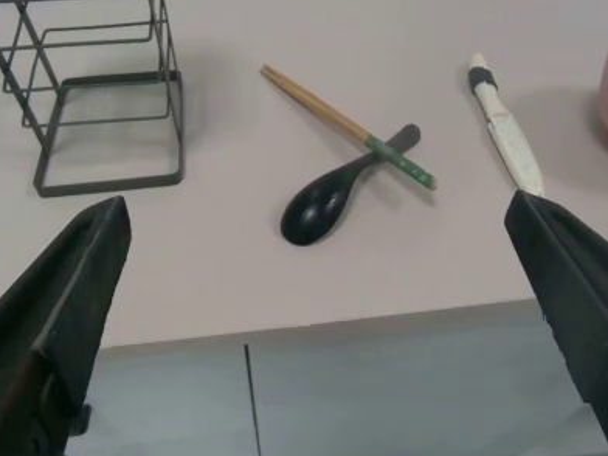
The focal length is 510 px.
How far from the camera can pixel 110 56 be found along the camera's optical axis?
0.52 metres

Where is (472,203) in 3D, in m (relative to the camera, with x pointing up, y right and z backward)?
(0.019, 0.131, -0.401)

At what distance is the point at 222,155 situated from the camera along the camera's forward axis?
1.382 ft

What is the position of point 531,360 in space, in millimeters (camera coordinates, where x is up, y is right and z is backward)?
(-127, 217, -490)

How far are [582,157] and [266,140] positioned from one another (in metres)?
0.28

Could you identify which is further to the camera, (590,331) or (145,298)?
(145,298)

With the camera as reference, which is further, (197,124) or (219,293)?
(197,124)

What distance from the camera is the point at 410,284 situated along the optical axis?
1.132 feet

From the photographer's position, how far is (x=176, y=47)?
53.4 centimetres

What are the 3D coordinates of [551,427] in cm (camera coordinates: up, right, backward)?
(-28.9, 35.7, -73.9)

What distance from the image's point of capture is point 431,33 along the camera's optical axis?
1.920 feet

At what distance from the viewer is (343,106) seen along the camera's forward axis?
479 mm

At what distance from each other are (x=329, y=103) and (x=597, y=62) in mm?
315

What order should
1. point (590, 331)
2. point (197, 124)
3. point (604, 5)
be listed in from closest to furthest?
point (590, 331)
point (197, 124)
point (604, 5)

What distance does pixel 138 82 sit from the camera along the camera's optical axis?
18.35 inches

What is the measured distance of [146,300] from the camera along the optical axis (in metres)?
0.33

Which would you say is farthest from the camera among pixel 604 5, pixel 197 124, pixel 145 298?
pixel 604 5

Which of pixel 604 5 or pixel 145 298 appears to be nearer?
pixel 145 298

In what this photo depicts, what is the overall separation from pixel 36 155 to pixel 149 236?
0.14 meters

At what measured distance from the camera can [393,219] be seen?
38.5cm

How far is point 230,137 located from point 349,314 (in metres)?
0.20

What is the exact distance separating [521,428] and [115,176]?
63.7cm
